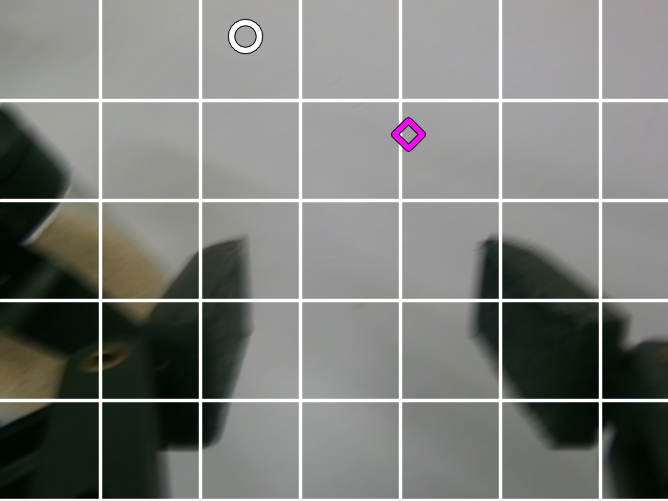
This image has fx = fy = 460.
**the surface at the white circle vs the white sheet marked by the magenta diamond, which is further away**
The surface at the white circle.

